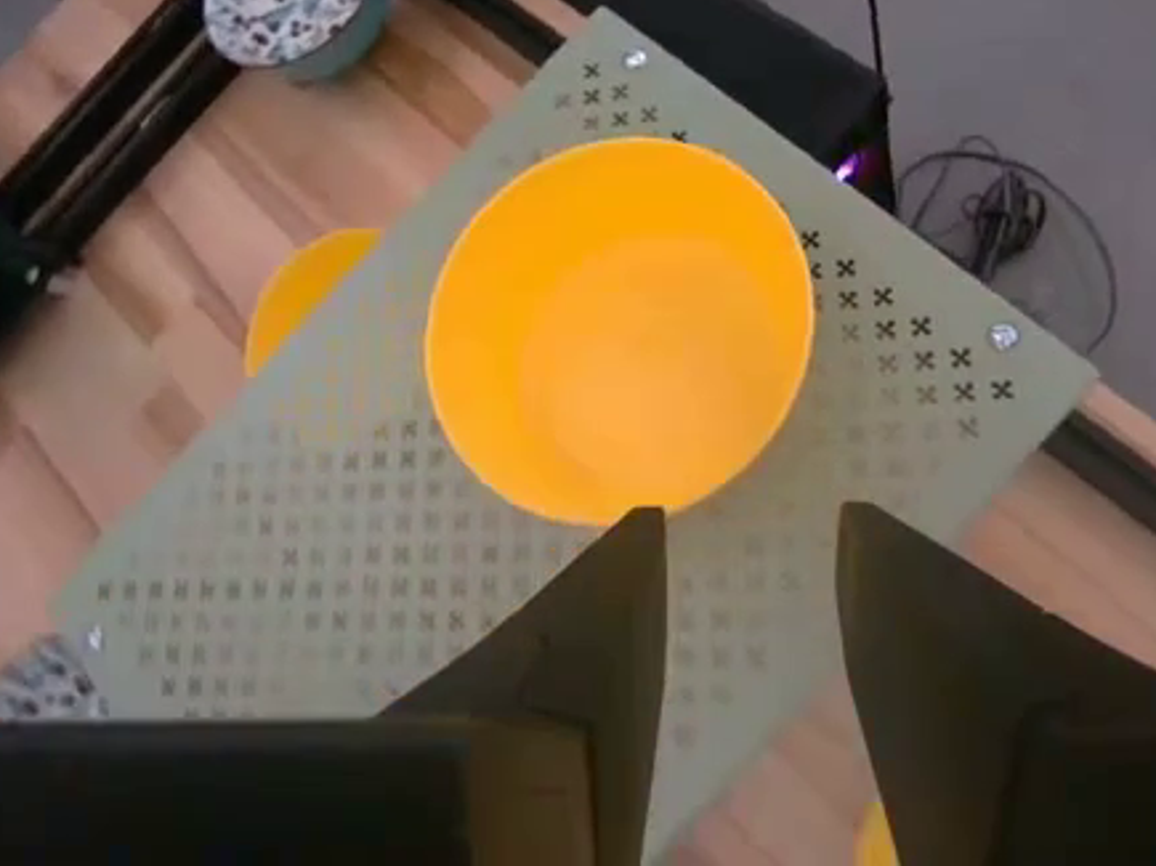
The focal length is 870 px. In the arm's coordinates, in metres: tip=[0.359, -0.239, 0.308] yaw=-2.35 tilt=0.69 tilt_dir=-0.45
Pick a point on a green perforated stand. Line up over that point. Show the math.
Green perforated stand: pixel (710, 548)
Spot straight below the gripper: (851, 600)
Offset right in the picture ≈ -0.043 m
Offset up in the picture ≈ 0.017 m
Picture right, in the arm's axes = (cos(yaw), sin(yaw)) = (cos(-2.35), sin(-2.35)) = (-0.703, -0.711)
Picture up, in the arm's axes = (-sin(yaw), cos(yaw)) = (0.711, -0.703)
Move = offset right × picture right + offset up × picture up = -0.043 × (-0.703, -0.711) + 0.017 × (0.711, -0.703) = (0.042, 0.019) m
New position = tip + move = (0.359, -0.239) + (0.042, 0.019) = (0.401, -0.220) m
Distance to move = √(0.042² + 0.019²) = 0.046 m
Lined up already (within 0.02 m)? 0.046 ≥ 0.02, so no
